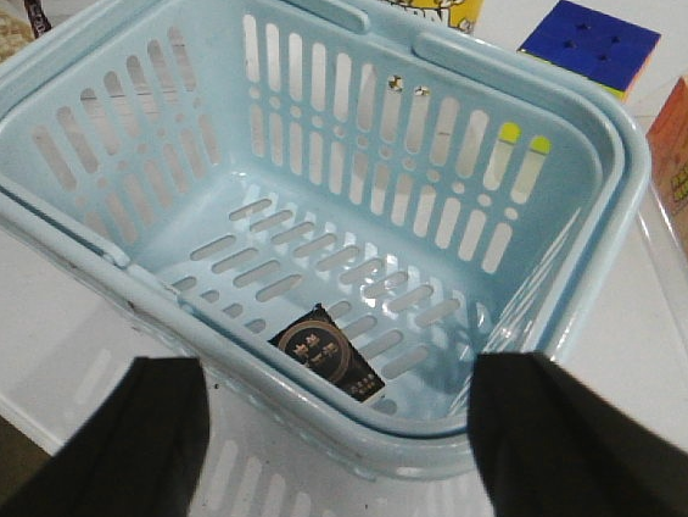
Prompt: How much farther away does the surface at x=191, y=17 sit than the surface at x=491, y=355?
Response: Around 28 centimeters deeper.

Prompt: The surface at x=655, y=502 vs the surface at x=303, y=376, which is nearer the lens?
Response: The surface at x=655, y=502 is in front.

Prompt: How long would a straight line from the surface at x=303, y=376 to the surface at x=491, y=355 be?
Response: Around 12 centimeters, point to point.

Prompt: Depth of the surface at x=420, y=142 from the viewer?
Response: Looks like 41 centimeters.

